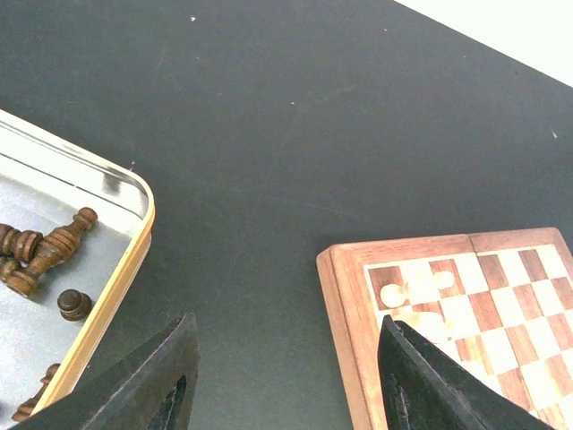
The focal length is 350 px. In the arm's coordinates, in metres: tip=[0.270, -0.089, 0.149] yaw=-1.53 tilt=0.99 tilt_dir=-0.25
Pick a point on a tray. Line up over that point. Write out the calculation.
Tray: at (50, 178)
Going straight down, the gripper lands at: (199, 370)
Gap right in the picture ≈ -0.107 m
Gap up in the picture ≈ 0.104 m
Picture right, in the arm's axes = (cos(yaw), sin(yaw)) = (cos(-1.53), sin(-1.53)) = (0.041, -0.999)
Picture up, in the arm's axes = (-sin(yaw), cos(yaw)) = (0.999, 0.041)
Move = gap right × picture right + gap up × picture up = -0.107 × (0.041, -0.999) + 0.104 × (0.999, 0.041) = (0.100, 0.111) m
Goal = tip + move = (0.270, -0.089) + (0.100, 0.111) = (0.370, 0.022) m
Length of the move = √(0.100² + 0.111²) = 0.149 m
Lined up before moving (within 0.02 m)? 0.149 ≥ 0.02, so no
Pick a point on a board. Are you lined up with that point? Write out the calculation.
Board: at (506, 308)
Going straight down, the gripper lands at: (199, 370)
Gap right in the picture ≈ 0.245 m
Gap up in the picture ≈ 0.054 m
Picture right, in the arm's axes = (cos(yaw), sin(yaw)) = (cos(-1.53), sin(-1.53)) = (0.041, -0.999)
Picture up, in the arm's axes = (-sin(yaw), cos(yaw)) = (0.999, 0.041)
Move = gap right × picture right + gap up × picture up = 0.245 × (0.041, -0.999) + 0.054 × (0.999, 0.041) = (0.064, -0.243) m
Goal = tip + move = (0.270, -0.089) + (0.064, -0.243) = (0.334, -0.332) m
Length of the move = √(0.064² + (-0.243)²) = 0.251 m
Lined up (within 0.02 m)? 0.251 ≥ 0.02, so no
